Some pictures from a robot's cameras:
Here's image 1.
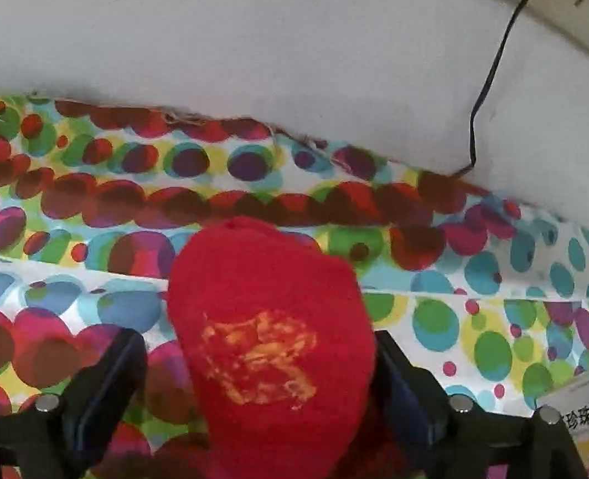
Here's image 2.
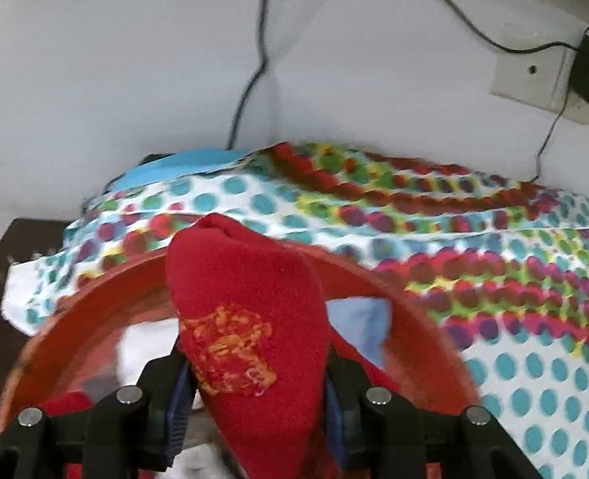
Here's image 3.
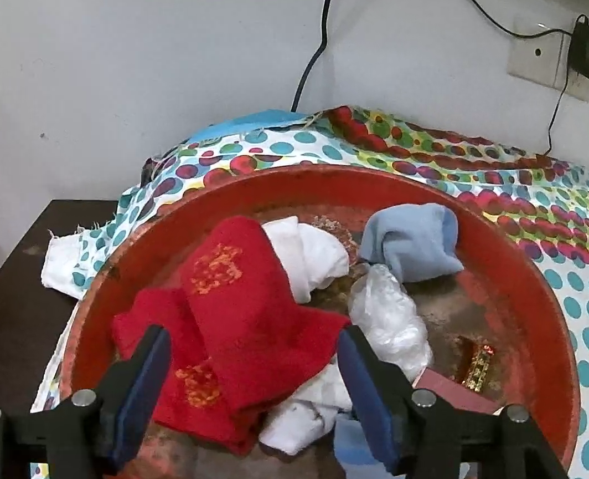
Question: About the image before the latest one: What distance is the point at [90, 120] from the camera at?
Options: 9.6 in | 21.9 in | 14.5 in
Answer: 14.5 in

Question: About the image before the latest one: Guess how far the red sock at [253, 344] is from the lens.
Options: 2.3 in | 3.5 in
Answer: 3.5 in

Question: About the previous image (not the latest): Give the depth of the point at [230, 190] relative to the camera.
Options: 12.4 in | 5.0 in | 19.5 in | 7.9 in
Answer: 12.4 in

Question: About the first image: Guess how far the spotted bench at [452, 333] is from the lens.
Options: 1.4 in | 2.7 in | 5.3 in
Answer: 5.3 in

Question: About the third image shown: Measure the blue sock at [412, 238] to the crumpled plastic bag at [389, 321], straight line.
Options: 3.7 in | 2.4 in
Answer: 2.4 in

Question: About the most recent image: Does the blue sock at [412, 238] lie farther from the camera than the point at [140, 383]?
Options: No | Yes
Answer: Yes

